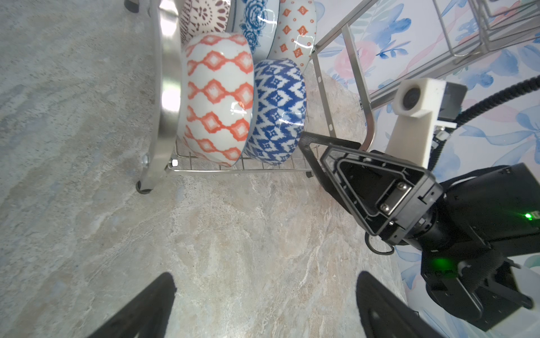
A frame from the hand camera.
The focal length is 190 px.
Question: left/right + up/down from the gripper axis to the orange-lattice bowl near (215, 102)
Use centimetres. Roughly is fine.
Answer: left 4 centimetres / up 7 centimetres

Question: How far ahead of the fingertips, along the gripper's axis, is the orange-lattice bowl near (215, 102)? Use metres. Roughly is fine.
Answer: 0.08 metres

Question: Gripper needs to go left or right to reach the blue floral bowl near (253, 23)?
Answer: left

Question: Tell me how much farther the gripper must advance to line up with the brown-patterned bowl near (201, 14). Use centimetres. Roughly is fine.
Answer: 16 centimetres

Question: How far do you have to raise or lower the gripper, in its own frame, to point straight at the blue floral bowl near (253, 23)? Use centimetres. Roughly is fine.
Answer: up 13 centimetres

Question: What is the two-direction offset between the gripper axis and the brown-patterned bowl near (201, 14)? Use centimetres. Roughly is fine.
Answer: left 6 centimetres / up 13 centimetres

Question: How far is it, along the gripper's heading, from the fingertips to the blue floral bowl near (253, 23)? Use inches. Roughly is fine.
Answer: 7 inches

